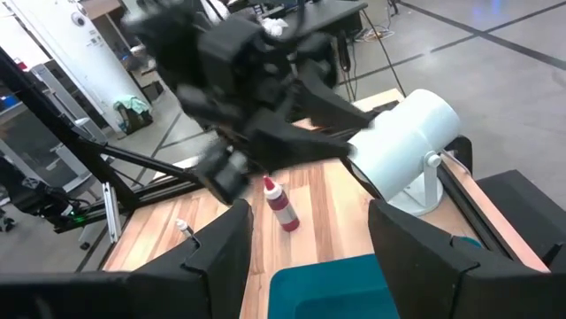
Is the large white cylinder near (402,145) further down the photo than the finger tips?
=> No.
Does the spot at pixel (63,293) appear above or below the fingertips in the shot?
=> In the shot, the spot at pixel (63,293) is below the fingertips.
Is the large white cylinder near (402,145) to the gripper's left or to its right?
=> Right, that's it.
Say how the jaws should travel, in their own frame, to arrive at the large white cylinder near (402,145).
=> Move the gripper 14.8 cm right, 5.9 cm down and 26.8 cm forward.
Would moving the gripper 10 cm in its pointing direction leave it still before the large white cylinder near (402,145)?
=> yes
